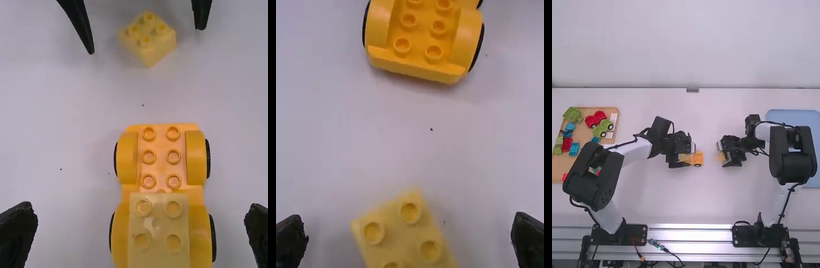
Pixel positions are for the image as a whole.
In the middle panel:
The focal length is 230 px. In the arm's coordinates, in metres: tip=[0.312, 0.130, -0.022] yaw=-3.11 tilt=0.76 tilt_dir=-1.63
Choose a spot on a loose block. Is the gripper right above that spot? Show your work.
Loose block: pixel (405, 239)
Going straight down, the gripper lands at: (408, 226)
Offset right in the image ≈ -0.001 m
Offset up in the image ≈ -0.005 m
Image right, in the arm's axes = (cos(yaw), sin(yaw)) = (cos(-3.11), sin(-3.11)) = (-1.000, -0.032)
Image up, in the arm's axes = (-sin(yaw), cos(yaw)) = (0.032, -1.000)
Move = offset right × image right + offset up × image up = -0.001 × (-1.000, -0.032) + (-0.005) × (0.032, -1.000) = (0.001, 0.005) m
New position = tip + move = (0.312, 0.130) + (0.001, 0.005) = (0.313, 0.135) m
Length of the move = √(0.001² + 0.005²) = 0.005 m
Lined up (within 0.02 m)? 0.005 < 0.02, so yes
